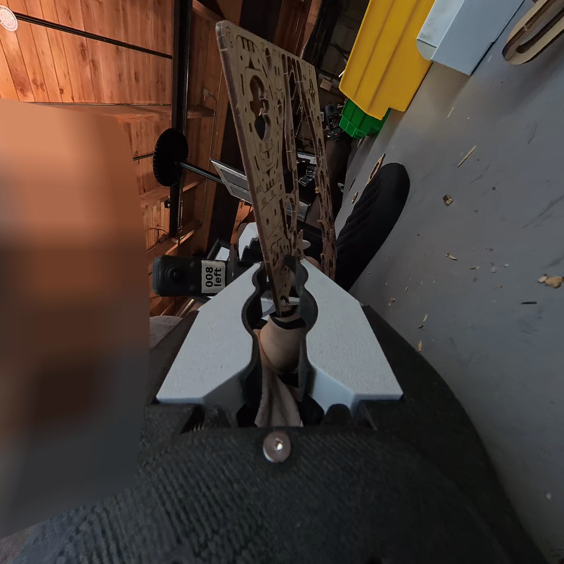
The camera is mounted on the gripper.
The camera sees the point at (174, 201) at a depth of 167.1 inches.
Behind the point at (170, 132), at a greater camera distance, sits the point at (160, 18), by 51.5 inches.
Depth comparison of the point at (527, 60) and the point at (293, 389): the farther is the point at (293, 389).
